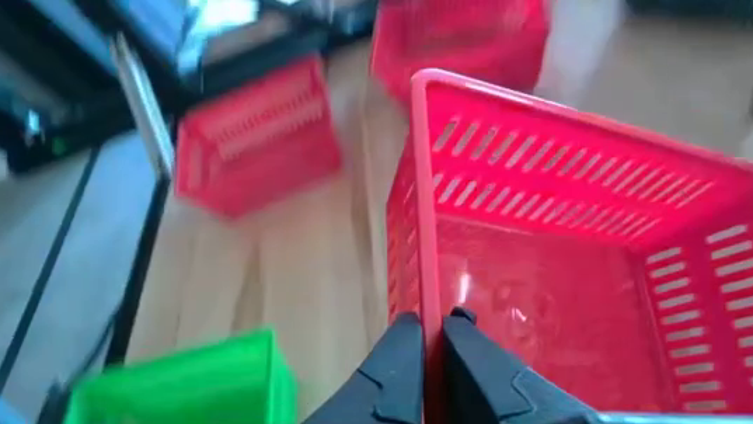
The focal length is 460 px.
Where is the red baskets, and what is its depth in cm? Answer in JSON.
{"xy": [257, 134], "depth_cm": 46.6}
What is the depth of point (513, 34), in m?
0.380
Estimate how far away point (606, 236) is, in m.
0.210
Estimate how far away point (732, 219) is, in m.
0.188
